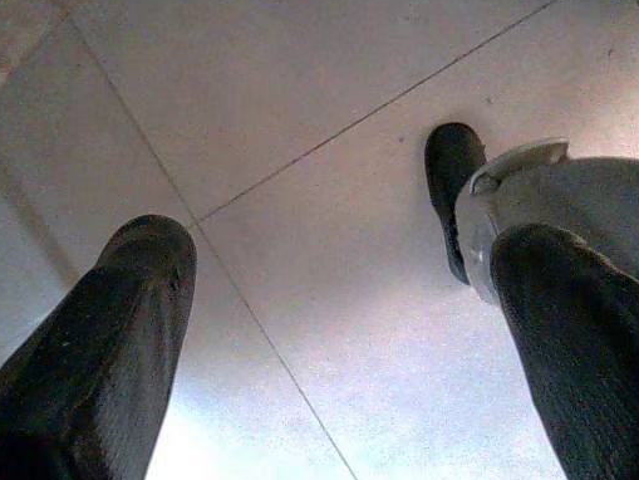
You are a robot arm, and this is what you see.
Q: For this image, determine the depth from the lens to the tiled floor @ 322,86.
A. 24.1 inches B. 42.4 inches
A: A
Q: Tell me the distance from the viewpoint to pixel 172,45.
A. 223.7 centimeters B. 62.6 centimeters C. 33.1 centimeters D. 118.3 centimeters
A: B
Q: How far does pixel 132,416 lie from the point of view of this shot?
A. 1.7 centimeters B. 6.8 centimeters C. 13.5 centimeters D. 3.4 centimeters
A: B
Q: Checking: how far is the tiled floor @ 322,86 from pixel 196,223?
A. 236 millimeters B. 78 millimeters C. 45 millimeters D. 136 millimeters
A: A
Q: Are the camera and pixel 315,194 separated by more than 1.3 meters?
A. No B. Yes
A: A
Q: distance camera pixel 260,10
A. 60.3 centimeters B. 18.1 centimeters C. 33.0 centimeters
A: A
